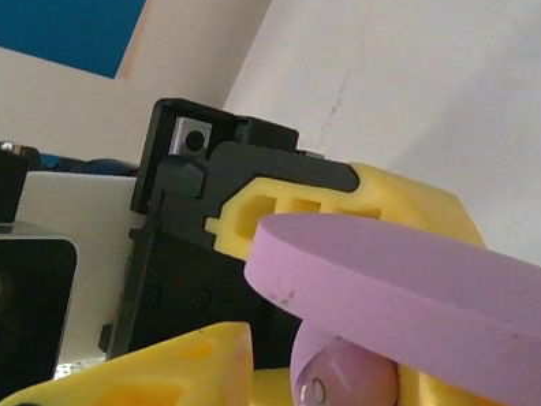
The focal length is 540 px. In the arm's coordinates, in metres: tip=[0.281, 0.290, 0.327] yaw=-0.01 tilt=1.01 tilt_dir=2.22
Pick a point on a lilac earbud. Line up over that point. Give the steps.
Lilac earbud: pixel (346, 387)
Going straight down, the gripper lands at: (335, 347)
Gap right in the picture: about 0.002 m
Gap up in the picture: about -0.006 m
Picture right, in the arm's axes = (cos(yaw), sin(yaw)) = (cos(-0.01), sin(-0.01)) = (1.000, -0.010)
Picture up, in the arm's axes = (-sin(yaw), cos(yaw)) = (0.010, 1.000)
Move = gap right * picture right + gap up * picture up = 0.002 * (1.000, -0.010) + (-0.006) * (0.010, 1.000) = (0.002, -0.006) m
Target = tip + move = (0.281, 0.290) + (0.002, -0.006) = (0.283, 0.284) m
Distance to move = sqrt(0.002^2 + (-0.006)^2) = 0.006 m
Already lined up (within 0.02 m)? 0.006 < 0.02, so yes
